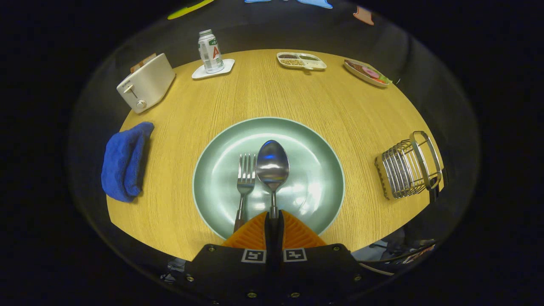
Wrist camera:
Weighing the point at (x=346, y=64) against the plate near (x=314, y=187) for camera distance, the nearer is the plate near (x=314, y=187).
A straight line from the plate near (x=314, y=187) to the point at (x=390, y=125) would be 29 centimetres long.
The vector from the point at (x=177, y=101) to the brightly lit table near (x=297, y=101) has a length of 30 centimetres.
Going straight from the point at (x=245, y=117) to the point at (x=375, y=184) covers 27 centimetres.
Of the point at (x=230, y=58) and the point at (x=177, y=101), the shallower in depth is the point at (x=177, y=101).
